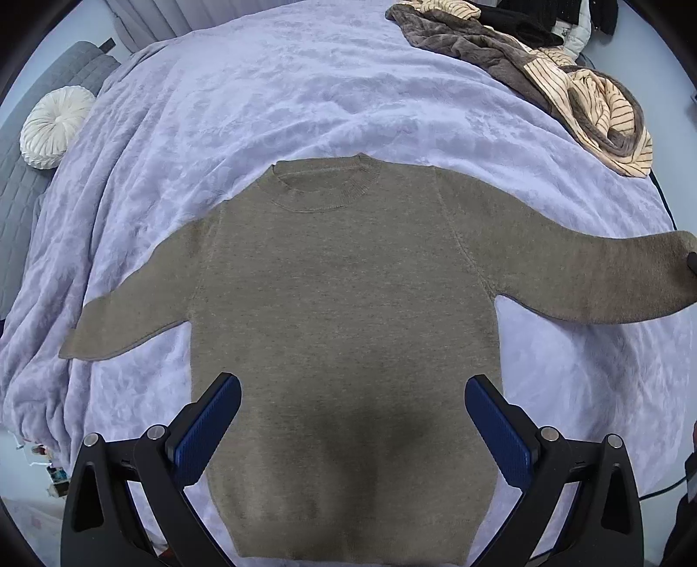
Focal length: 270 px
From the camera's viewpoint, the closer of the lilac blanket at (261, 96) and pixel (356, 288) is pixel (356, 288).
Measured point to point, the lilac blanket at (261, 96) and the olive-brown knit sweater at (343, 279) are 17.7 inches apart.
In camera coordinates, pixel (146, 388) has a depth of 12.5 inches.
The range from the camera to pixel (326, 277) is 12.9 inches.
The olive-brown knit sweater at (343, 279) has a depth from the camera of 12.8 inches.
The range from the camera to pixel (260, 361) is 12.3 inches.
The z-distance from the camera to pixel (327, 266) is 13.0 inches.
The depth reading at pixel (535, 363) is 11.0 inches.
